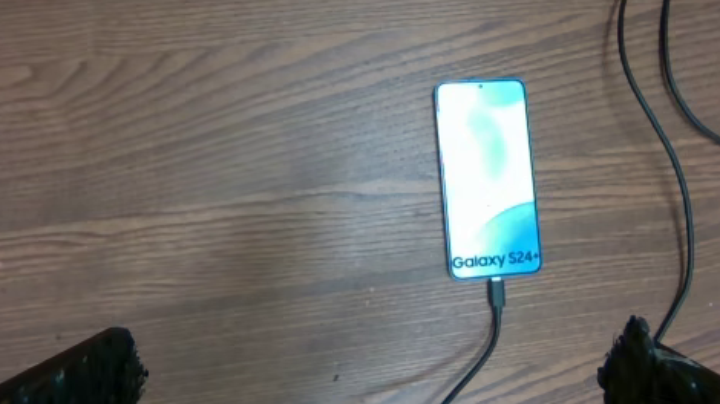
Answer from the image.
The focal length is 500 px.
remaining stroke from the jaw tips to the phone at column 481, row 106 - 31.7 centimetres.
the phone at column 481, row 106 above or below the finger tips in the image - Above.
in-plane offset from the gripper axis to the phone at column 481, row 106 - Right: 8.0 centimetres, down: 5.0 centimetres.
